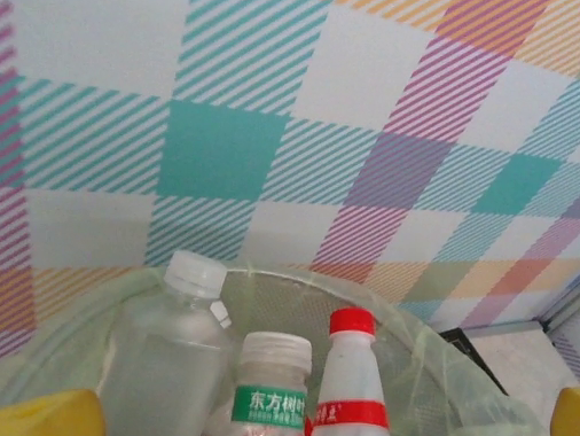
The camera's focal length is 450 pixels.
- Which side of the white-capped bottle @ x=175, y=368, left or right from the camera's view, can a gripper come in from sideways with no risk of bumping the red-capped bottle @ x=354, y=426?
= left
- If the left side of the image is trimmed away right up to the gripper, is the white-capped bottle @ x=175, y=368 removed?
= yes
